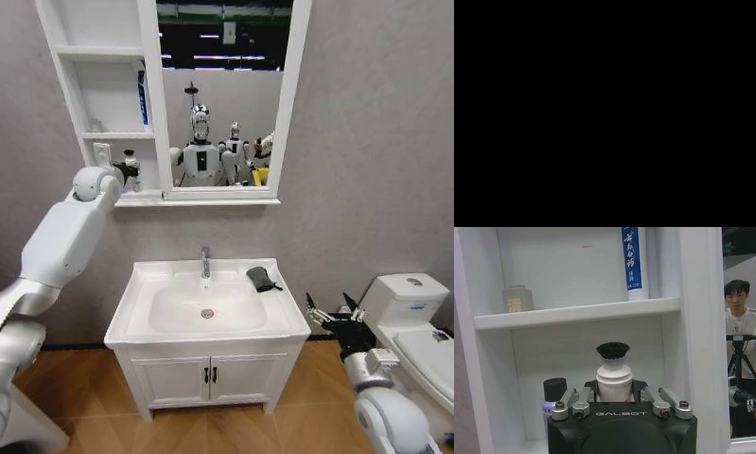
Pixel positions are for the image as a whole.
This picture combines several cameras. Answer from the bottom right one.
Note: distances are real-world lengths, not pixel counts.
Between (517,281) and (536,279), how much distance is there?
34 mm

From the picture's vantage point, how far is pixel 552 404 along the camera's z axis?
0.255m

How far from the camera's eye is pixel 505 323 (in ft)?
0.736

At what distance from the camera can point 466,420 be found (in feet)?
0.954

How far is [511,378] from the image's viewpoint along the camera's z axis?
0.299m

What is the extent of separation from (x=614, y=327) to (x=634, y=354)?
0.056m

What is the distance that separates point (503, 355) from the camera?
280 millimetres

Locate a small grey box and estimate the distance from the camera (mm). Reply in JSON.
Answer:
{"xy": [516, 299], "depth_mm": 260}

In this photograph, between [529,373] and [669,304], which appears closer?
[669,304]

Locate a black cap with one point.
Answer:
[554, 398]

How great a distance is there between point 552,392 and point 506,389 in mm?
81

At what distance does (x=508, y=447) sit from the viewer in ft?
0.876

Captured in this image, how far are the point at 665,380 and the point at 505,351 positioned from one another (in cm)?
26.6

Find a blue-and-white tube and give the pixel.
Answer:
(633, 262)

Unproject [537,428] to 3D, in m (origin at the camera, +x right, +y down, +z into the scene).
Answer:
(-0.120, 0.149, 0.320)

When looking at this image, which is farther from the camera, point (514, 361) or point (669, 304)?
point (514, 361)

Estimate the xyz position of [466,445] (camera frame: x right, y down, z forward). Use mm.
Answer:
(-225, 165, 296)

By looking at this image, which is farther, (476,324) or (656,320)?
(656,320)

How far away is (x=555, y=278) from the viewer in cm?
30.0

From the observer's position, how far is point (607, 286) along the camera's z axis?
30.4 cm
